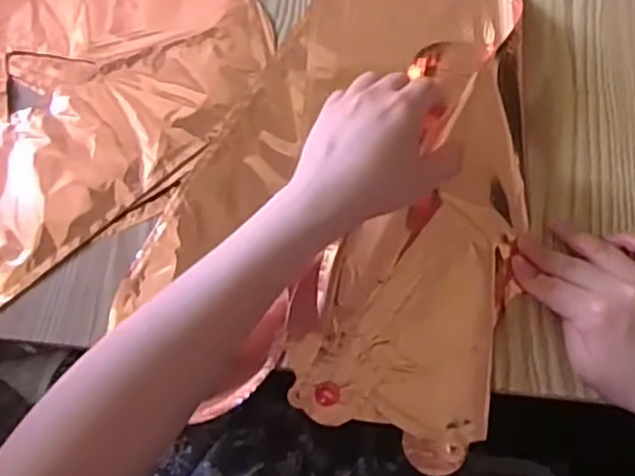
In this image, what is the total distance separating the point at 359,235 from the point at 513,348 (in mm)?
122

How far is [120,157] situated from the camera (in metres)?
0.529

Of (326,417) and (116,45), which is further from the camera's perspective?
(116,45)

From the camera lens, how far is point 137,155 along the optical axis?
526 millimetres

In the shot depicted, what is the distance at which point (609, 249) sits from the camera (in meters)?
0.436

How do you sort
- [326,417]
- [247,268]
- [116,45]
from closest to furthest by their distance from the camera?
[247,268], [326,417], [116,45]

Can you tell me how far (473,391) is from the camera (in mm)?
441

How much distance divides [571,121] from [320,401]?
260mm

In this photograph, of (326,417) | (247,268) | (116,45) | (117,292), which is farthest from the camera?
(116,45)

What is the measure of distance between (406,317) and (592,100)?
212mm

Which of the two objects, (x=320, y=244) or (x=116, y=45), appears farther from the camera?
(x=116, y=45)

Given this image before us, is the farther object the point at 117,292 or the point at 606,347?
the point at 117,292

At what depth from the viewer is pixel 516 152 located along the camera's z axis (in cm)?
47.8

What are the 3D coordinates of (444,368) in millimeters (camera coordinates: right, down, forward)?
(80, 80, 445)

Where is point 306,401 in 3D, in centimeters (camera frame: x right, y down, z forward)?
(-0.5, 10.0, 45.7)

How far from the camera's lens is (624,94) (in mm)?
495

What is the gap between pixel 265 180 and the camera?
1.668 ft

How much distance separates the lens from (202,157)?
52.0cm

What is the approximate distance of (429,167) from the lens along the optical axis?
16.57 inches

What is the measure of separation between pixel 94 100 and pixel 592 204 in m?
0.372

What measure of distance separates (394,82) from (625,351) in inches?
8.16

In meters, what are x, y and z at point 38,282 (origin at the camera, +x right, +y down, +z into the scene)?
(-0.188, 0.029, 0.516)

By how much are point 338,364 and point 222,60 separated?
0.247 metres
